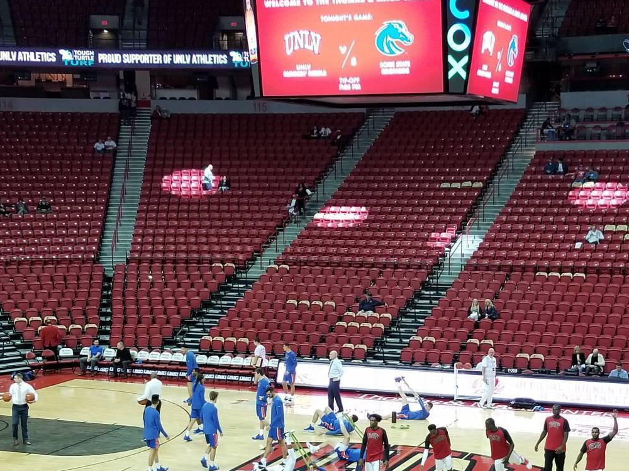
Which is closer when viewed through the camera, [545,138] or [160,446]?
[160,446]

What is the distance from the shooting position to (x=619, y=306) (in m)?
26.5

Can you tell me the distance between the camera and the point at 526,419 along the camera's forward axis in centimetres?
2279

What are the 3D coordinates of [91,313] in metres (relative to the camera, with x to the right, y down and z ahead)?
(-6.92, 2.50, 31.80)

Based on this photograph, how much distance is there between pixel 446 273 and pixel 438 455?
13.9 meters

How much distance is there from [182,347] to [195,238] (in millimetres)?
5910

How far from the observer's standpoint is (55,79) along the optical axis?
43266 millimetres

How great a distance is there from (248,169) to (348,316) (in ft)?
34.9

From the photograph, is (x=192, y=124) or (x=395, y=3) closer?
(x=395, y=3)

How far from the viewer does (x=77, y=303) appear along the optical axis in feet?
105

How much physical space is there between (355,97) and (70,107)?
28626mm

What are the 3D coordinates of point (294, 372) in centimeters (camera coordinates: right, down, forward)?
(-48, 341, 2461)

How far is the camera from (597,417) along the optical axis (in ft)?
74.3

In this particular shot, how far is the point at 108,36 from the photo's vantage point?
42379 millimetres

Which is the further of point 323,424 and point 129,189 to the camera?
point 129,189

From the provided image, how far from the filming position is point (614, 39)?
33976 mm

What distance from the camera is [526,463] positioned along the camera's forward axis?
1911 cm

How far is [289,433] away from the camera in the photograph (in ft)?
71.1

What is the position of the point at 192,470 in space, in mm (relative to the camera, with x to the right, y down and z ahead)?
(-2353, 4545, 19174)

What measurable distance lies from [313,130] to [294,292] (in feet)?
34.1

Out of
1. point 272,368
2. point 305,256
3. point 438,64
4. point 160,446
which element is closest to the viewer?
point 438,64

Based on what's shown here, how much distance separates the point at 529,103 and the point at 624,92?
3531 mm

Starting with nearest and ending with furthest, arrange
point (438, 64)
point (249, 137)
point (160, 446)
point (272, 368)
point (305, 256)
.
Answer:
point (438, 64) < point (160, 446) < point (272, 368) < point (305, 256) < point (249, 137)
